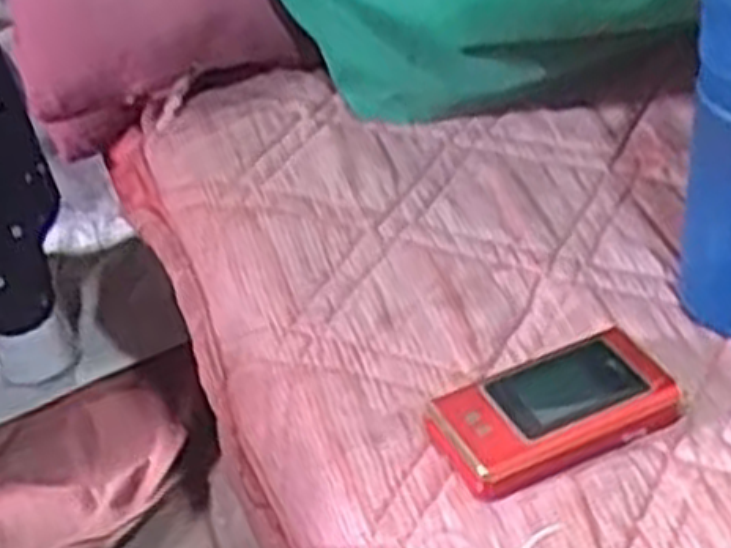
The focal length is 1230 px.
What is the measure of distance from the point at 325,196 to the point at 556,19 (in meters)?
0.158

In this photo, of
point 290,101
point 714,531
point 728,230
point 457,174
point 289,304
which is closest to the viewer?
point 714,531

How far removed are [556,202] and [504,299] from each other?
3.65 inches

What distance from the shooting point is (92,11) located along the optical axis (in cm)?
88.5

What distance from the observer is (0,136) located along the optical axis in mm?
1156

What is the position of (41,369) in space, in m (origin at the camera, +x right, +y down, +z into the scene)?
(-0.343, 0.102, 1.313)

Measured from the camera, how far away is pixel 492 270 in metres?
0.631

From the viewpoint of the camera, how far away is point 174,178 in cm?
74.5

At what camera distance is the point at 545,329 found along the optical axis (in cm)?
59.1

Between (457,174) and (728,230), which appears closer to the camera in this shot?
(728,230)

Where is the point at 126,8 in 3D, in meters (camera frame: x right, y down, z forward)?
(-0.164, -0.182, 0.870)

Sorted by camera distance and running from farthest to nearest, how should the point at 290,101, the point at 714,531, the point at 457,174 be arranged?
the point at 290,101, the point at 457,174, the point at 714,531

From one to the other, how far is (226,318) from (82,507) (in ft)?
1.857

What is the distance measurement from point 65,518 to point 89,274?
1.278 feet

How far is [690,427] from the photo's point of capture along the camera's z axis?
1.731 feet

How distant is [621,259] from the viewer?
63.3 centimetres

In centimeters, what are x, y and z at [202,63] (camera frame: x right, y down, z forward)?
(-10.1, -13.1, 78.3)

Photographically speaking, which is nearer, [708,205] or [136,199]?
[708,205]

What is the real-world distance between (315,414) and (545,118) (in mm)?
279

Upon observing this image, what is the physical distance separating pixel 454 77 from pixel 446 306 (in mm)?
176

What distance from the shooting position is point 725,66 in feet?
1.679

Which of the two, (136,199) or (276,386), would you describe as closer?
(276,386)

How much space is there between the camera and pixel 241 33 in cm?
78.3
